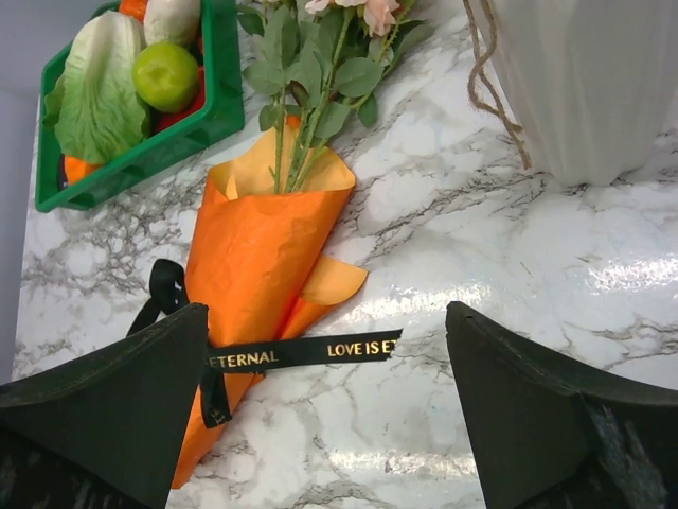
Question: So in this frame, is the gripper off to the left or the right of the orange paper located at (265, 280)?
A: left
B: right
Answer: B

Question: Is the black ribbon located at (371, 347) currently to the left of your hand?
A: No
B: Yes
Answer: A

Question: Hey, if I nudge the gripper 71 millimetres forward, are the fingertips going to end up past the orange paper located at (265, 280)?
A: Yes
B: No
Answer: B

